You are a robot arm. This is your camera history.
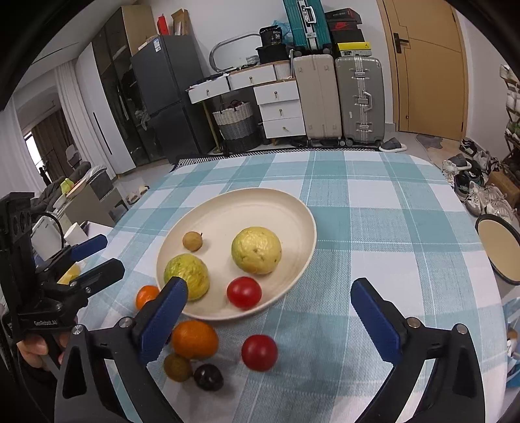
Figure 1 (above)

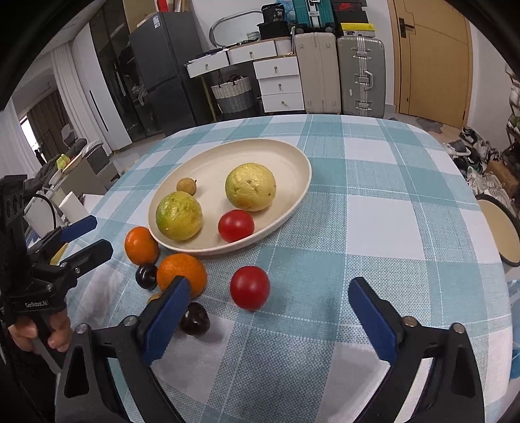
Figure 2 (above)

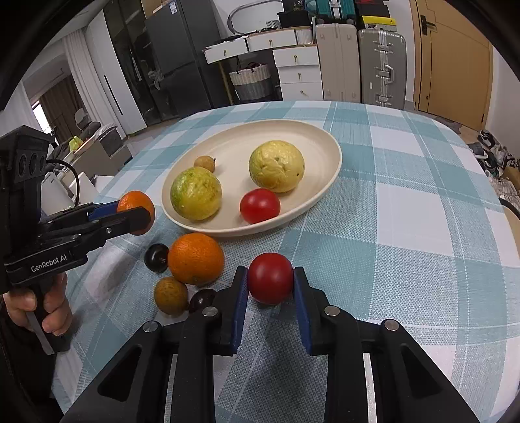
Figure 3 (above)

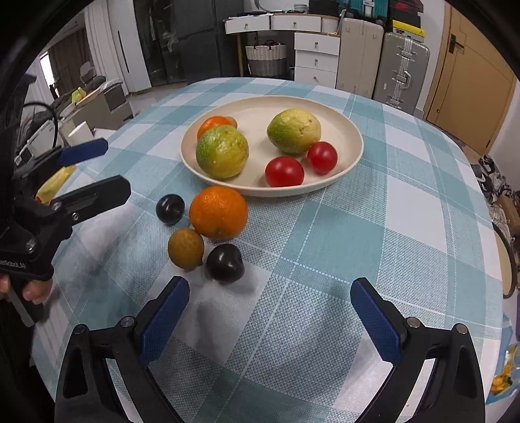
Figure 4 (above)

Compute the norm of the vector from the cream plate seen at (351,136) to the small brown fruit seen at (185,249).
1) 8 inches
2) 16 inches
1)
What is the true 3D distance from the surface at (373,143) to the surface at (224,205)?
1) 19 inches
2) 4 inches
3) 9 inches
3)
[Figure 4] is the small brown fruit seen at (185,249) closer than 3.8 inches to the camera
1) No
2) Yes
1)
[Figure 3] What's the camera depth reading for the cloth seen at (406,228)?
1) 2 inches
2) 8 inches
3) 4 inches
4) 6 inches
4)
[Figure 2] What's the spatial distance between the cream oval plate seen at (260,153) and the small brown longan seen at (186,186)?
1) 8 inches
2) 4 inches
2)
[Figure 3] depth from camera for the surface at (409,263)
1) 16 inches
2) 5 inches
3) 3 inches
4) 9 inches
2)
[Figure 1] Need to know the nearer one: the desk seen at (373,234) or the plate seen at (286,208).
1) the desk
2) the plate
1)
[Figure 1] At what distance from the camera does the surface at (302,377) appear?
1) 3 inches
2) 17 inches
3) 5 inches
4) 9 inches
3)
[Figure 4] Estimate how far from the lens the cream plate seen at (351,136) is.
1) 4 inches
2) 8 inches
2)
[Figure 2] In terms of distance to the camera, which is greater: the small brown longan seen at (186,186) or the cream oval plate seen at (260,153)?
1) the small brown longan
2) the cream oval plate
2)
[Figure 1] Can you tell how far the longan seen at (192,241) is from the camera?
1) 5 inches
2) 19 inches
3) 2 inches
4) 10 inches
4)
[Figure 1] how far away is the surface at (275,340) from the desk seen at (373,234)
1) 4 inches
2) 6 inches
2)
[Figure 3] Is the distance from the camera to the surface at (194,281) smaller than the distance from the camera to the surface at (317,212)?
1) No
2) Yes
2)
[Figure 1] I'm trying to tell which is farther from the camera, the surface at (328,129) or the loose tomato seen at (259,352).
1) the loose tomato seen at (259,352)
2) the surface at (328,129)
2)
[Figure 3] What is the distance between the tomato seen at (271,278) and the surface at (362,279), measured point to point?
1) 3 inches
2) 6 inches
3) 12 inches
1)
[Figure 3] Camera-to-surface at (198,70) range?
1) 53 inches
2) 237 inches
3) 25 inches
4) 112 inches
1)
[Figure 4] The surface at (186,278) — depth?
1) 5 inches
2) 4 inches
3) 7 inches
1)
